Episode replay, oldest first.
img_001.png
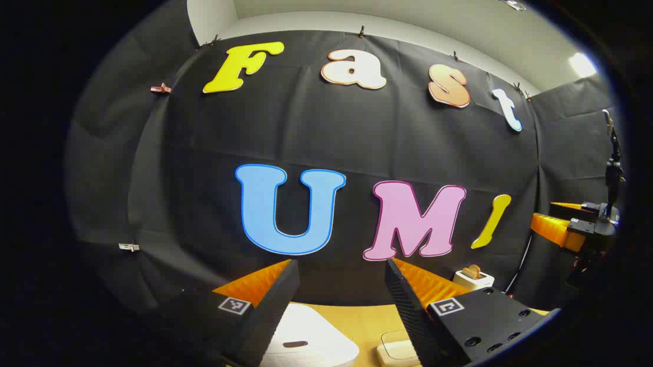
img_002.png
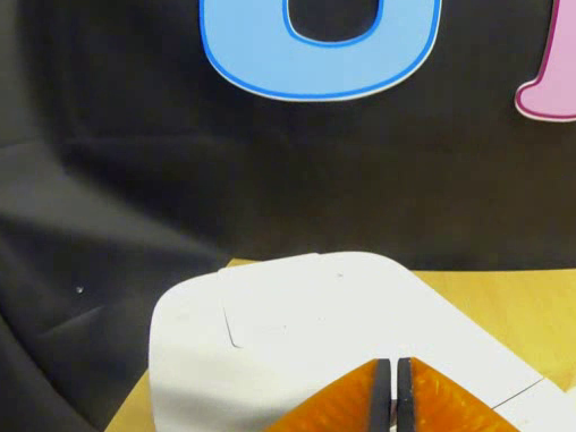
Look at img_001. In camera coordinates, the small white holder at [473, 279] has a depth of 50.3 cm.
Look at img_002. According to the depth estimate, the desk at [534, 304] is 45.7 cm from the camera.
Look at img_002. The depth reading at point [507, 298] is 48.7 cm.
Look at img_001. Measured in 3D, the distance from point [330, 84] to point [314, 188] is 39.1 cm.
